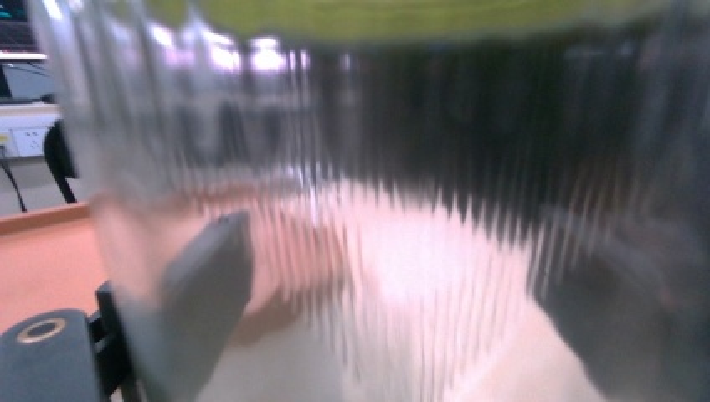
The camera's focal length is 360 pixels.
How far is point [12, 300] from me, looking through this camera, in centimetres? around 14.6 cm
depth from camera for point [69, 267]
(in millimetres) around 171 mm
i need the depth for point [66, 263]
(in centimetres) around 17.5 cm
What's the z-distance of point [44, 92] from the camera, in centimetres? around 144.5 cm
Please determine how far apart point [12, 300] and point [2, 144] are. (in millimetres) around 1306 mm
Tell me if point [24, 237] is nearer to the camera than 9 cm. no
